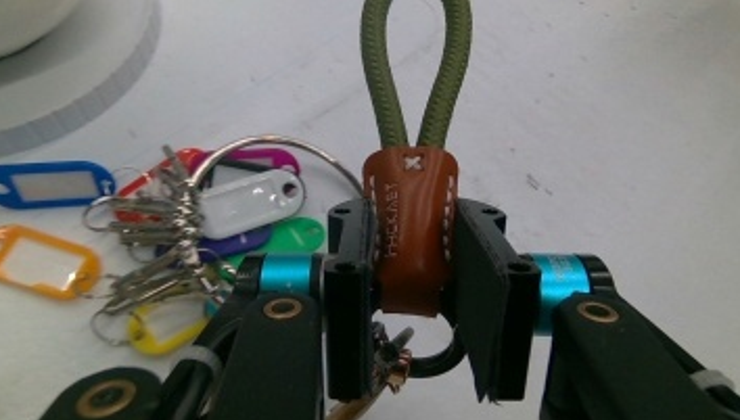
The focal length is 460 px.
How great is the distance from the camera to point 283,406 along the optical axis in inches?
2.03

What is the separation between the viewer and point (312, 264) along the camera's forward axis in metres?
0.084

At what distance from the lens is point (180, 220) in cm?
17.2

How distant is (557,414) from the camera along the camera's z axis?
7.1 centimetres

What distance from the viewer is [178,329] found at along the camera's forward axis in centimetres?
17.3

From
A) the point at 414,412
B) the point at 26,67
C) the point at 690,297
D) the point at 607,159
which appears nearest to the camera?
the point at 414,412

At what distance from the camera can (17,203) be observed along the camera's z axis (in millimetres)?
184

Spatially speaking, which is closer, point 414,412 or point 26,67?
point 414,412

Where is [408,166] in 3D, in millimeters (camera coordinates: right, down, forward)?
(8, -9, 96)

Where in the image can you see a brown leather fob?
(412,239)

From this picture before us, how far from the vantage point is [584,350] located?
0.061 meters

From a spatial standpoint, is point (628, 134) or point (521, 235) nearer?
point (521, 235)

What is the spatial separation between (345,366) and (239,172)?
0.447 feet

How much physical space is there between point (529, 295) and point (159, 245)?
154mm

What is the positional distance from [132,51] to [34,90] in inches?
1.81

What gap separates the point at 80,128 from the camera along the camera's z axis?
20.8 cm

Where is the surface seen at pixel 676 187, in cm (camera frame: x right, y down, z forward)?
(17.4, -1.3, 25.6)

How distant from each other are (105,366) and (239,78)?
0.487 feet
